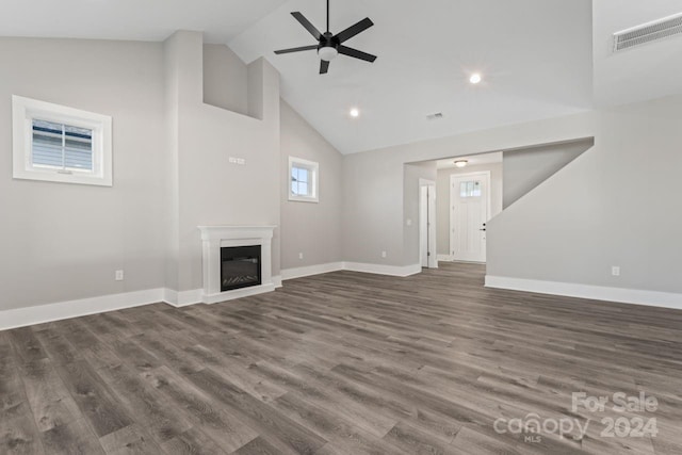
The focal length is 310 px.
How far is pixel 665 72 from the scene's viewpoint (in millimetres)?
3689

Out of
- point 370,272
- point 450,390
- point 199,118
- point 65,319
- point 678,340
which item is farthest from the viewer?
point 370,272

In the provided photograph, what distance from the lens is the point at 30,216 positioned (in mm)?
3408

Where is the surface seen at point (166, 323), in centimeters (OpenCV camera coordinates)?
(-195, 107, 346)

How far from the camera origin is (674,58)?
3482 mm

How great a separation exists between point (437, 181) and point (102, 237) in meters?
8.73

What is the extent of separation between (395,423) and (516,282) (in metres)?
4.44

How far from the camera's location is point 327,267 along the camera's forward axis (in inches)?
284

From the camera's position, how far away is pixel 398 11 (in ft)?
13.4

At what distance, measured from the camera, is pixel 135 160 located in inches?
167

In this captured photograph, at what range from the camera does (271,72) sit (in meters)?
5.45

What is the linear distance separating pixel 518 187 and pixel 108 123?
663cm

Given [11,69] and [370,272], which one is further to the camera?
[370,272]

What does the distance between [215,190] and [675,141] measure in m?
6.32

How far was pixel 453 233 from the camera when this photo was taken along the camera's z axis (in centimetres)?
959

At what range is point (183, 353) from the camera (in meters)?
2.64

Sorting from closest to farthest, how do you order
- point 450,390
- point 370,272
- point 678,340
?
point 450,390 → point 678,340 → point 370,272

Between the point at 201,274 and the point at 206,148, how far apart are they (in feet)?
6.04

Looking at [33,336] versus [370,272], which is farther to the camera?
[370,272]

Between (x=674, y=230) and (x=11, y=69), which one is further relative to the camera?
(x=674, y=230)

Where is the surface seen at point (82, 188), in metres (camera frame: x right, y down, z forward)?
(-3.17, -0.48, 3.79)

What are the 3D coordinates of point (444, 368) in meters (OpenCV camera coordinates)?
(0.79, 1.07, 2.36)

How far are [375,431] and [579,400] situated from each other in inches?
52.3
